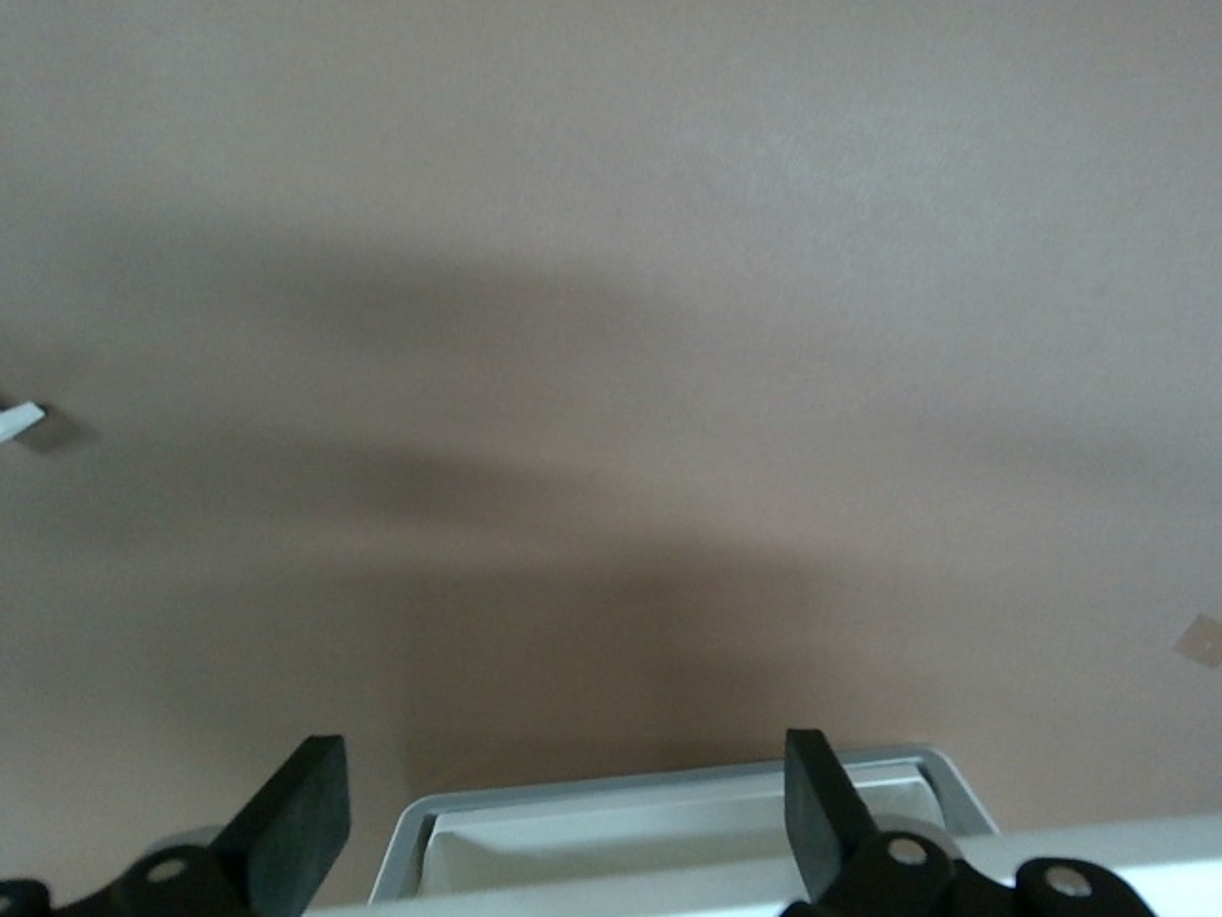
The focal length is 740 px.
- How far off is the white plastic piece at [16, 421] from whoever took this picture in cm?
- 30.6 cm or so.
